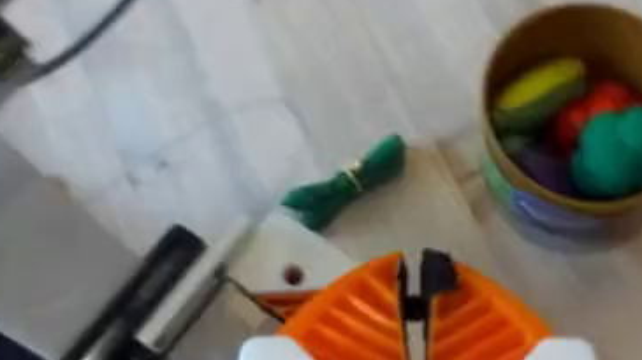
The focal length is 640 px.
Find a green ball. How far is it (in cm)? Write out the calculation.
Pixel: (634, 137)
Endpoints: (618, 112), (634, 191)
Size in pixels = √((634 - 618)² + (191 - 112)²) = 81 px
Real size ≈ 5.2 cm
Distance from the camera = focal length · real size / size in pixels = 640 · 5.2 / 81 = 41.1 cm
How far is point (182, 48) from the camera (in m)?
0.553
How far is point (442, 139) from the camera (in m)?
0.526
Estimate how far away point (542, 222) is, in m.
0.457
